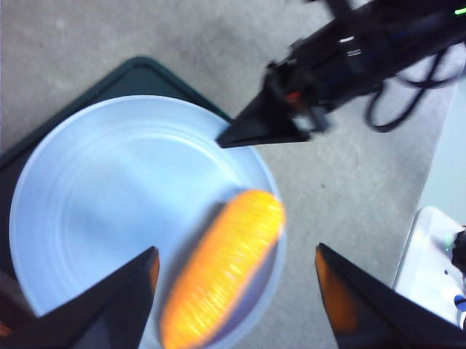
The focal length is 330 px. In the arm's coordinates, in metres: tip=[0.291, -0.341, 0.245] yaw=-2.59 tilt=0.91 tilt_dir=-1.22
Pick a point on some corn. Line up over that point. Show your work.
Corn: pixel (225, 283)
Going straight down, the gripper lands at: (192, 310)
Error right in the picture ~ 0.025 m
Error up in the picture ~ 0.021 m
Picture right, in the arm's axes = (cos(yaw), sin(yaw)) = (cos(-2.59), sin(-2.59)) = (-0.852, -0.524)
Picture up, in the arm's axes = (-sin(yaw), cos(yaw)) = (0.524, -0.852)
Move = error right * picture right + error up * picture up = 0.025 * (-0.852, -0.524) + 0.021 * (0.524, -0.852) = (-0.010, -0.031) m
New position = tip + move = (0.291, -0.341) + (-0.010, -0.031) = (0.281, -0.372) m
Length of the move = sqrt((-0.010)**2 + (-0.031)**2) = 0.033 m
Lined up already (within 0.02 m)? 0.033 >= 0.02, so no
